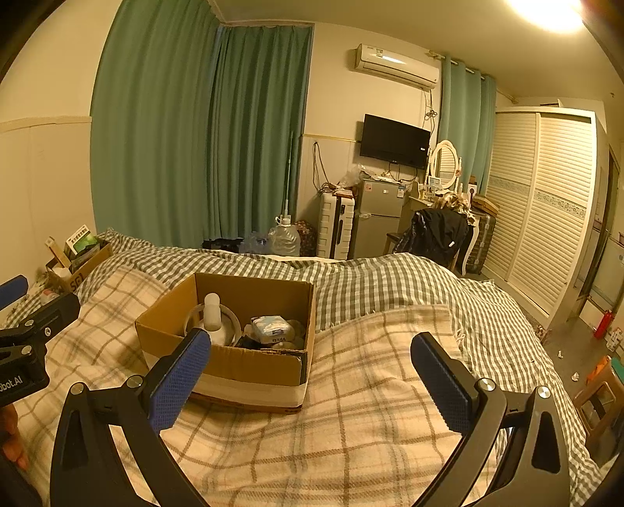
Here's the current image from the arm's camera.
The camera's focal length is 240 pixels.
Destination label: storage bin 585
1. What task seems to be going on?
It looks like items are being moved into or out of a cardboard box on a bed, though the exact task isn't clear.
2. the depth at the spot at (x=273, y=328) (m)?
Somewhere near 0.33 meters.
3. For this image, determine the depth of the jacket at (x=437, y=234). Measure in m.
That's 1.33 meters.
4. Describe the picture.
Open gripper jaws face a bed with plaid covers and cardboard boxes on it, in a room with green curtains, a wall-mounted TV and a white wardrobe.
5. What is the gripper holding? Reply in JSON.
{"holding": null}
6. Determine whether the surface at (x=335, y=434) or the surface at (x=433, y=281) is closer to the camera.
The surface at (x=335, y=434), it seems.
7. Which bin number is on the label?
Bin 585
